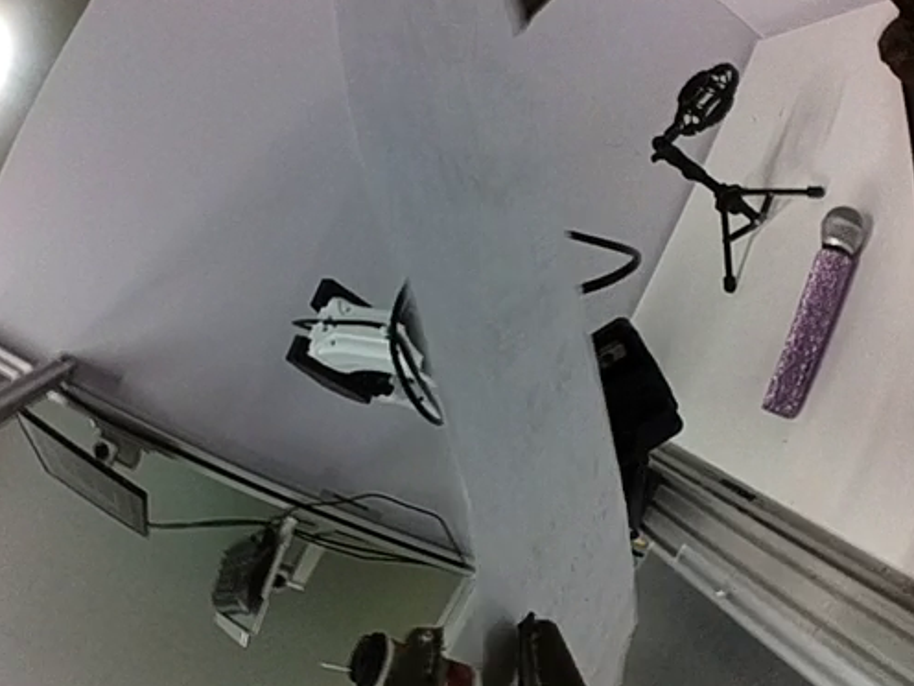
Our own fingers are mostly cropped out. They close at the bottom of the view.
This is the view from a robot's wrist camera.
Operator: What's the remaining forward stroke to the leg at x=913, y=98 (cm)?
Robot: 26.4 cm
Operator: Relative to the gripper, how far over to the left or right is the leg at x=913, y=98 (cm)?
Robot: right 25.6 cm
Operator: In the gripper frame, what's the up/down move from the current aim to the leg at x=913, y=98 (cm)?
Robot: up 7.8 cm
